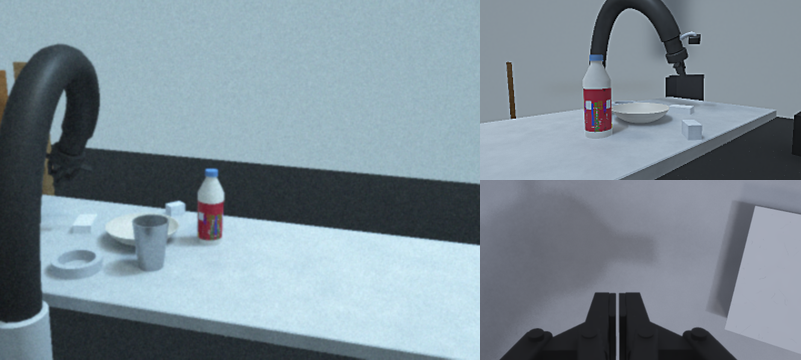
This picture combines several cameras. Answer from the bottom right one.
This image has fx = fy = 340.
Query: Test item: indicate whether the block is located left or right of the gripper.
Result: right
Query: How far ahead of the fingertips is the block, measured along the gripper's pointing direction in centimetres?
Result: ~6.6 centimetres
